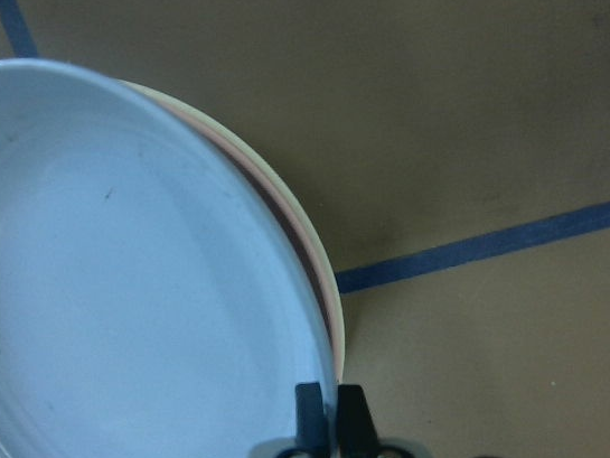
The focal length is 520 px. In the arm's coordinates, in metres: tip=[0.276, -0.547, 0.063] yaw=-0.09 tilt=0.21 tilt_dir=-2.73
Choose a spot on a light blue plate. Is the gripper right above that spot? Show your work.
Light blue plate: at (127, 327)
Where the gripper would land: (337, 369)
Offset right in the image ~ -0.077 m
Offset up in the image ~ 0.016 m
Image right, in the arm's axes = (cos(yaw), sin(yaw)) = (cos(-0.09), sin(-0.09)) = (0.996, -0.090)
Image up, in the arm's axes = (-sin(yaw), cos(yaw)) = (0.090, 0.996)
Move = offset right * image right + offset up * image up = -0.077 * (0.996, -0.090) + 0.016 * (0.090, 0.996) = (-0.075, 0.023) m
Target = tip + move = (0.276, -0.547) + (-0.075, 0.023) = (0.201, -0.524) m
Distance to move = sqrt((-0.075)**2 + 0.023**2) = 0.078 m
Lined up (within 0.02 m)? 0.078 >= 0.02, so no
